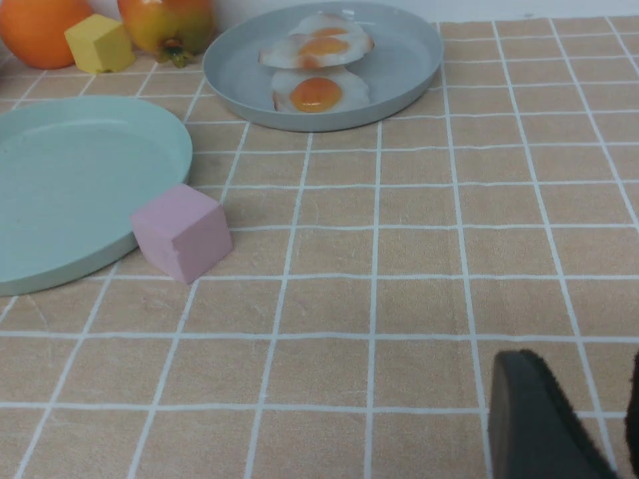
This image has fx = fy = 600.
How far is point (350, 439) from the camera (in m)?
0.25
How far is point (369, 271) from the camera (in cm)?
32.4
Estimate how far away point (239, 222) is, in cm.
36.0
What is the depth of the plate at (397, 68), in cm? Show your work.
Real size ≈ 18.5 cm
Opposite edges: (205, 75), (442, 58)
Size in the image = sqrt((442 - 205)^2 + (75 - 58)^2) = 238 px
Depth = focal length * real size / size in the image = 600 * 18.5 / 238 = 46.6 cm
